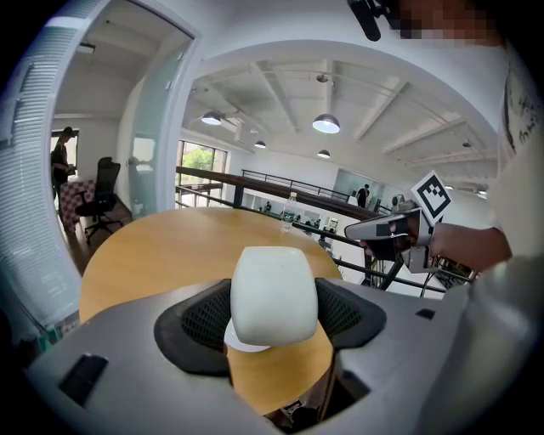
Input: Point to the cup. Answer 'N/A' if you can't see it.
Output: (x=274, y=292)
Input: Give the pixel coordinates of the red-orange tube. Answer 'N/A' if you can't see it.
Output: N/A
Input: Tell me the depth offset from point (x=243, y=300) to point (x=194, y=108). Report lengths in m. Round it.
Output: 3.0 meters.
